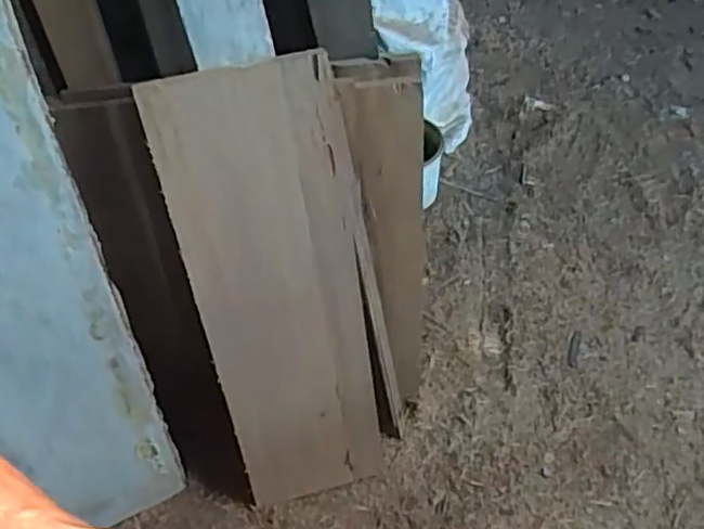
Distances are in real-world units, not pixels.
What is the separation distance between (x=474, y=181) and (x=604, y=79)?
64.8cm

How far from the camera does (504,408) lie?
4.480 feet

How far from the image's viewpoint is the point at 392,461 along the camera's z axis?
50.65 inches

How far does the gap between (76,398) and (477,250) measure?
953mm

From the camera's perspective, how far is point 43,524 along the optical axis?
41.4cm

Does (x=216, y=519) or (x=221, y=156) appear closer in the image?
(x=221, y=156)

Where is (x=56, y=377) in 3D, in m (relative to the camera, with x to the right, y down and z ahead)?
(-0.445, 0.171, 1.002)

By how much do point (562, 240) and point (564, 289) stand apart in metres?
0.16

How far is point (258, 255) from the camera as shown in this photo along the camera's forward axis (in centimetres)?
95.2

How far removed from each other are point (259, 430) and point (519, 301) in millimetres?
686

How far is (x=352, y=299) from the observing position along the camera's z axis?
105.9cm

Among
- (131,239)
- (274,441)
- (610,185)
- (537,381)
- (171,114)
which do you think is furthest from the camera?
(610,185)

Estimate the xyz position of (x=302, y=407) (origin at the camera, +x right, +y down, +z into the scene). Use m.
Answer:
(-0.084, 0.243, 1.135)

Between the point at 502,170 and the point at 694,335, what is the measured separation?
2.031 feet

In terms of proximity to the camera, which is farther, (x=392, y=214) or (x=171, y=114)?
(x=392, y=214)

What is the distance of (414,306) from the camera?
1.28 metres

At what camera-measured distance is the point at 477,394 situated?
138.1 cm

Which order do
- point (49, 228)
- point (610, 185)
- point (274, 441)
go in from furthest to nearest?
point (610, 185) > point (274, 441) > point (49, 228)

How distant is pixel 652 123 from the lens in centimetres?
189.3

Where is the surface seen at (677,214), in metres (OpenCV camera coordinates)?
(0.815, -0.126, 1.664)

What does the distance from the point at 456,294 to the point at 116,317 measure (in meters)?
0.78

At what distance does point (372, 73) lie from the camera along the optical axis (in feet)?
3.21

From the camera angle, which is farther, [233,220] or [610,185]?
[610,185]
